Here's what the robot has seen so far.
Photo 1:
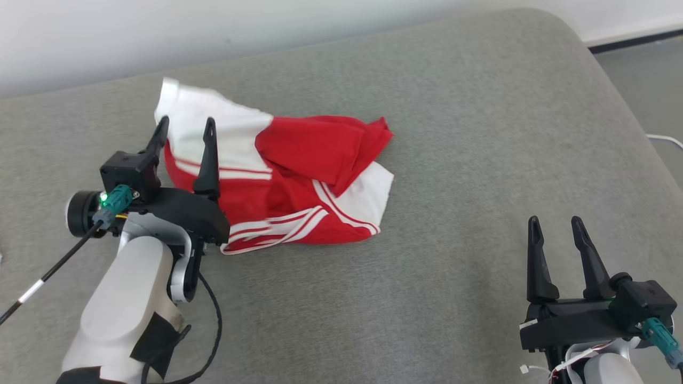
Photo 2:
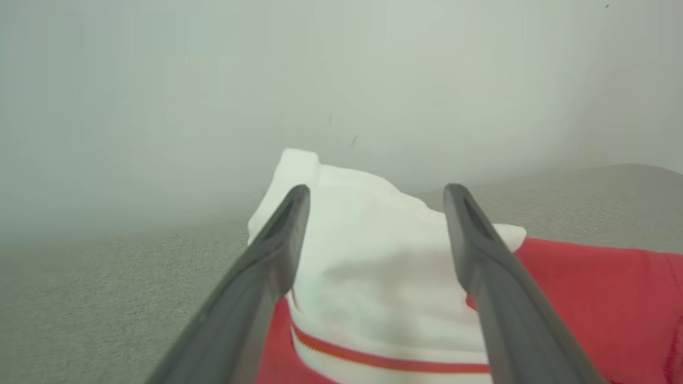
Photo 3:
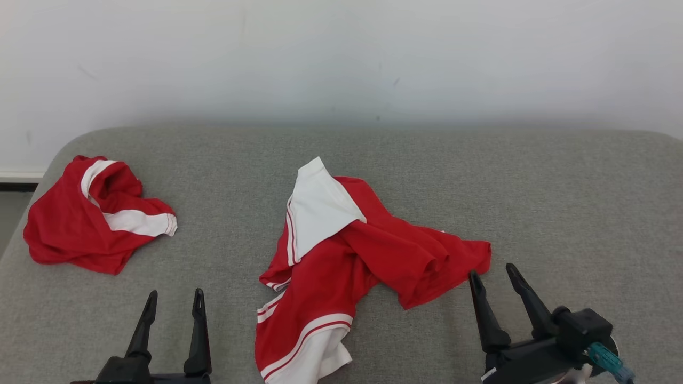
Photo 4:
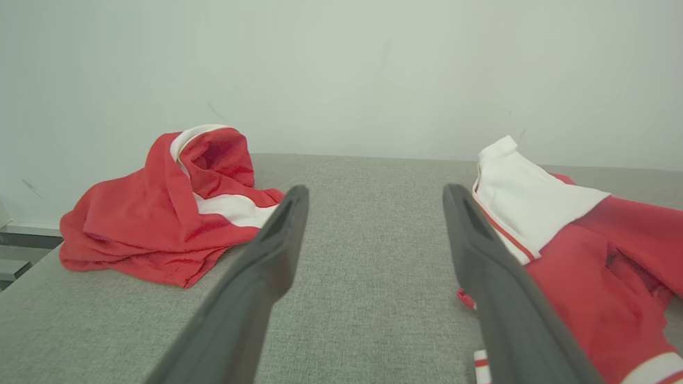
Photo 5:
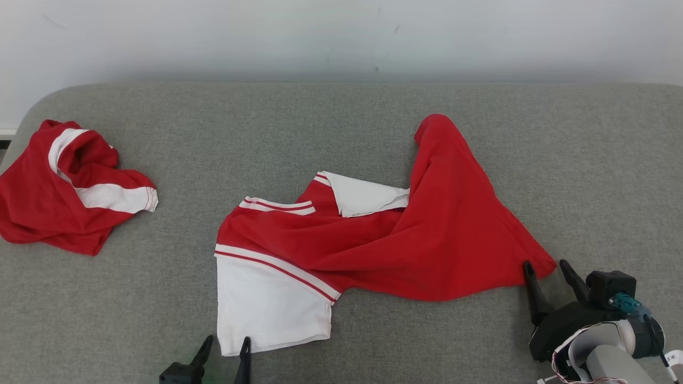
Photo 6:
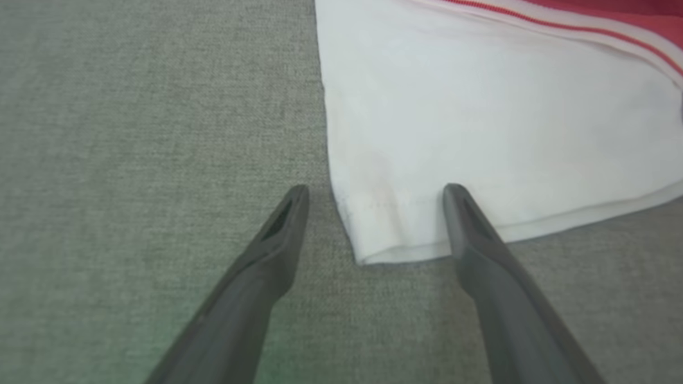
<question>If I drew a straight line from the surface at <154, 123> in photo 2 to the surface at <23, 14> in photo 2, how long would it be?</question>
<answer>13.7 cm</answer>
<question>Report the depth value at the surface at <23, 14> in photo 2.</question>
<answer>30.3 cm</answer>
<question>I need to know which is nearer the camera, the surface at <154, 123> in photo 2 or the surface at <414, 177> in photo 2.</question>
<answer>the surface at <154, 123> in photo 2</answer>
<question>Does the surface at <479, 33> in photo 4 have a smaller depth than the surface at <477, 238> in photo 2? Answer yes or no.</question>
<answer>no</answer>
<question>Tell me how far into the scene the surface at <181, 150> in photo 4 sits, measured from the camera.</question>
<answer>32.4 cm</answer>
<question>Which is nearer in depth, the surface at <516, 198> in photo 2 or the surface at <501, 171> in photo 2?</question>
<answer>the surface at <516, 198> in photo 2</answer>
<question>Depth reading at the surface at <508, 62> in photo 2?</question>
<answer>45.0 cm</answer>
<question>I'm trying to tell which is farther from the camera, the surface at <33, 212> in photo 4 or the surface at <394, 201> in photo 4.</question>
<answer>the surface at <33, 212> in photo 4</answer>
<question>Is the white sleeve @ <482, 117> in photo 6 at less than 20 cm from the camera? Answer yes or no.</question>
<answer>yes</answer>
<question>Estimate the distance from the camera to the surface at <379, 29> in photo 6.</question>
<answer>13.2 cm</answer>
